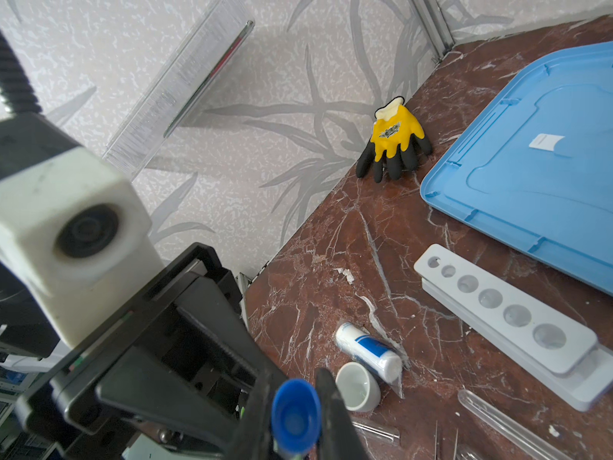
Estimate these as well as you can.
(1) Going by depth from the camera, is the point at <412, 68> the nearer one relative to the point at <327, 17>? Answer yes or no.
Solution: no
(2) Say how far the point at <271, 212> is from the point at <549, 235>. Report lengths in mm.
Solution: 532
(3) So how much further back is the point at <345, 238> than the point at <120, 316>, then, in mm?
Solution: 370
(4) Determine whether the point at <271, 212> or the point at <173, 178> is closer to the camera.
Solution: point at <173, 178>
